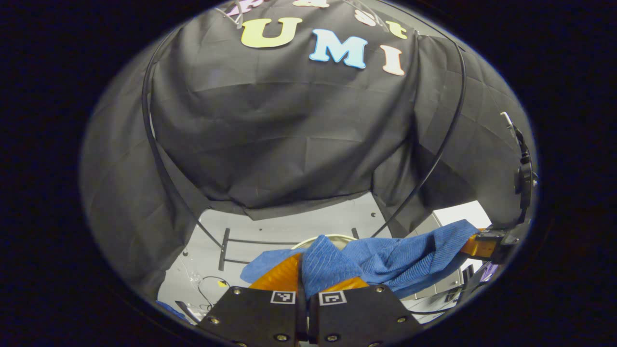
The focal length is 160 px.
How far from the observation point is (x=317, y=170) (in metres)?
1.024

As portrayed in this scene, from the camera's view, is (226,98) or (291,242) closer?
(226,98)

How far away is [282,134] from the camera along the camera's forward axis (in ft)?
2.676

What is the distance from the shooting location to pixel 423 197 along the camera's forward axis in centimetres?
96.9

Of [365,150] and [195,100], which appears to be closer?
[195,100]

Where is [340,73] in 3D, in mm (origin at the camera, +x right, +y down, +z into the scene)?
(174, -633, 649)

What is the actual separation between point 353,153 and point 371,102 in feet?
1.370

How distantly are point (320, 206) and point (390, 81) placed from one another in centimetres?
116.5

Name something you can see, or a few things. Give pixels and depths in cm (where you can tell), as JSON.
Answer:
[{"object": "black cloth wall", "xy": [120, 202]}, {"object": "thin black rack pole", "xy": [159, 158]}, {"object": "laundry hamper", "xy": [332, 236]}, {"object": "white cabinet", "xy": [458, 214]}, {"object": "grey floor", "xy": [289, 227], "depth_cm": 102.4}, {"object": "blue garment", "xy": [385, 260]}]

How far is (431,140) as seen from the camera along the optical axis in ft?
2.521

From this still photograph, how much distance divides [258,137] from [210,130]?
0.279 m

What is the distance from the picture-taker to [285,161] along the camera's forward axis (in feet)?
3.071

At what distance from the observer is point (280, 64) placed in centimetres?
56.3

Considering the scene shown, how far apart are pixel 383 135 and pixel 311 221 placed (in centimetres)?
89.8

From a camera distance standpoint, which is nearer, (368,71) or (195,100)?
(195,100)

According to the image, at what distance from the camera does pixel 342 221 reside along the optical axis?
1109mm

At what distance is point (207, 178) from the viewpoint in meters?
0.888

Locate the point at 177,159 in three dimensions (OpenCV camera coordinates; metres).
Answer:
(-0.851, -0.119, 0.725)
